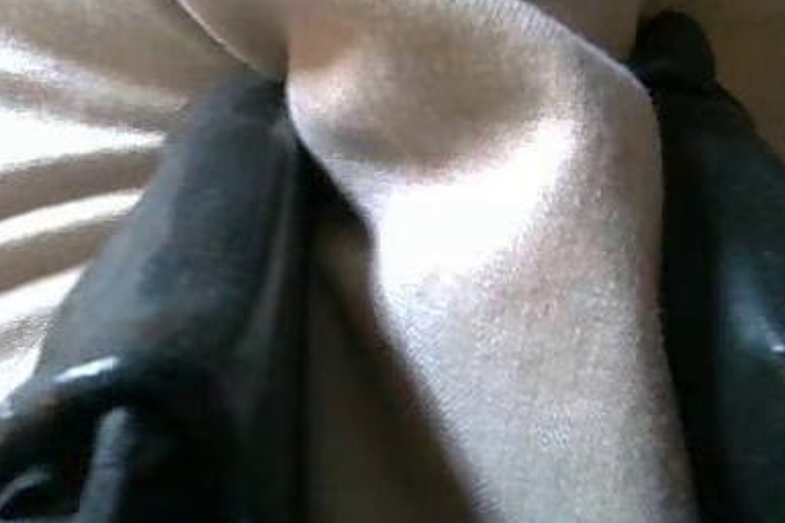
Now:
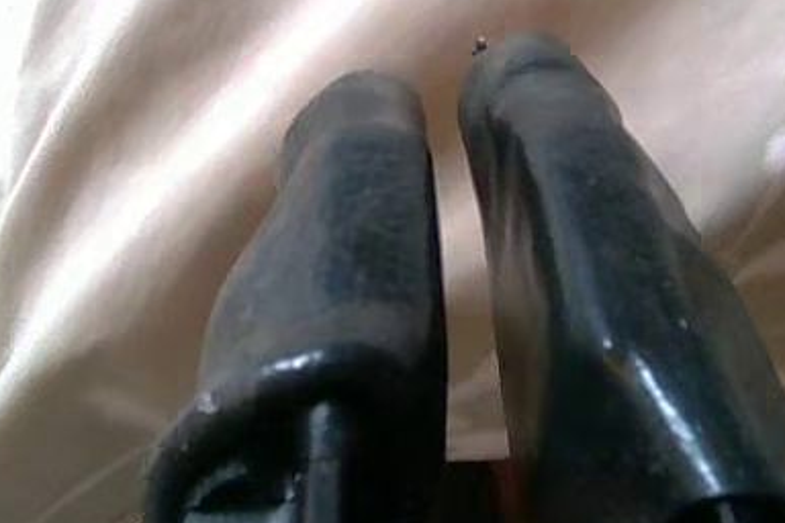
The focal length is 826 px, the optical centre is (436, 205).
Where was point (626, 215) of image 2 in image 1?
on the gripper
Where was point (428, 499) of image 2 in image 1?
on the gripper
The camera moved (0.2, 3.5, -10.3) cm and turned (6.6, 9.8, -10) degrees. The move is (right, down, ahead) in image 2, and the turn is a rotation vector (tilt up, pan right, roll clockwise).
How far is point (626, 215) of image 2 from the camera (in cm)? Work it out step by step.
Match in image 1: it moves with the camera, so can't triangulate
Depth ≈ 6.2 cm
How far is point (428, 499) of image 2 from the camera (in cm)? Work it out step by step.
Match in image 1: it moves with the camera, so can't triangulate
Depth ≈ 6.6 cm
